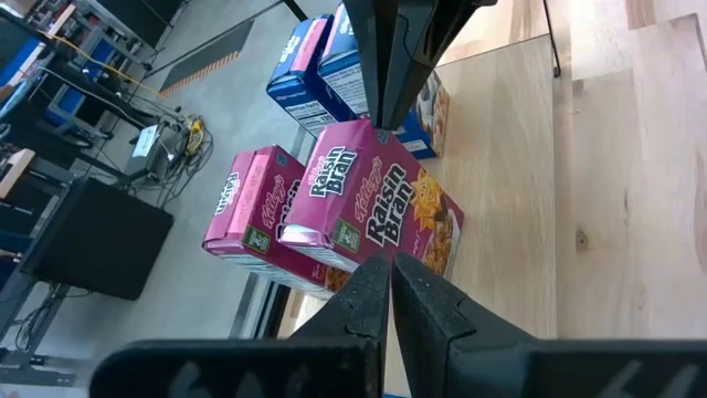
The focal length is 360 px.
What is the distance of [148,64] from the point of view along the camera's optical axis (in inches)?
193.00

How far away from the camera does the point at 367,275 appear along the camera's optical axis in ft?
0.280

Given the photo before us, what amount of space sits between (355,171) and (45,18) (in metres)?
5.436

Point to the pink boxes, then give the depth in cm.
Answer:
[381,210], 19.6 cm

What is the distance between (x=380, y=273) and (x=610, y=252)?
23.4 cm

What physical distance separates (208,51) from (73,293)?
2.608 m

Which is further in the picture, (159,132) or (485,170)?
(159,132)

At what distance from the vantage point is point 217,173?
97.38 inches

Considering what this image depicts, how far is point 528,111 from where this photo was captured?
282mm

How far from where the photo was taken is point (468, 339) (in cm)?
5.7

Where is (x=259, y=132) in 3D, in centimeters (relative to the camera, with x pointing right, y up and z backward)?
(-66.2, 47.7, -242.5)

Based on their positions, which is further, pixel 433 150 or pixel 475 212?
pixel 433 150

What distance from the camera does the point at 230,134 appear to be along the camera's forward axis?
2644 millimetres

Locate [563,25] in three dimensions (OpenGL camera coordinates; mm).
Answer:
(207, 176, -354)

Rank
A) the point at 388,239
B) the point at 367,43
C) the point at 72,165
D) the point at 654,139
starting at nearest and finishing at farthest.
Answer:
1. the point at 367,43
2. the point at 388,239
3. the point at 654,139
4. the point at 72,165

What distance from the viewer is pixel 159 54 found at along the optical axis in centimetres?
480.2

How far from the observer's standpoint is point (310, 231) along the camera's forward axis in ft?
0.561

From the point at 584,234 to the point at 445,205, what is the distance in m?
0.107
